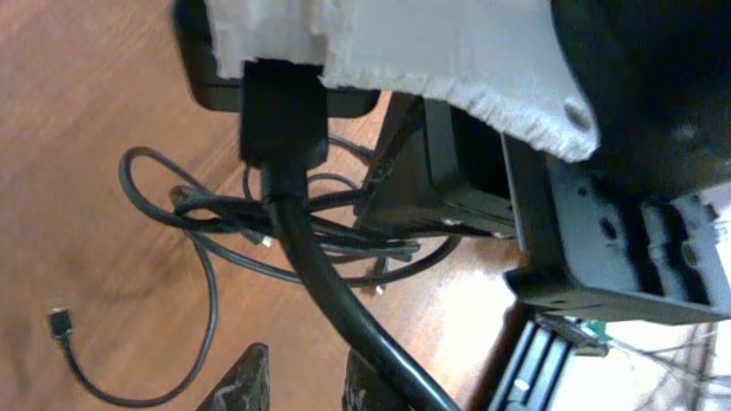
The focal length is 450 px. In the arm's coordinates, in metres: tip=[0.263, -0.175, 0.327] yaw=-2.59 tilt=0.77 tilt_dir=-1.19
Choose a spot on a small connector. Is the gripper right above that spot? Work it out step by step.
Small connector: at (58, 313)
Spot straight below the gripper: (254, 350)
Gap right in the picture ≈ -0.172 m
Gap up in the picture ≈ 0.028 m
Picture right, in the arm's axes = (cos(yaw), sin(yaw)) = (cos(-2.59), sin(-2.59)) = (-0.852, -0.524)
Picture up, in the arm's axes = (-sin(yaw), cos(yaw)) = (0.524, -0.852)
Move = gap right × picture right + gap up × picture up = -0.172 × (-0.852, -0.524) + 0.028 × (0.524, -0.852) = (0.161, 0.066) m
New position = tip + move = (0.263, -0.175) + (0.161, 0.066) = (0.424, -0.109) m
Length of the move = √(0.161² + 0.066²) = 0.174 m
Lined up (within 0.02 m)? 0.174 ≥ 0.02, so no
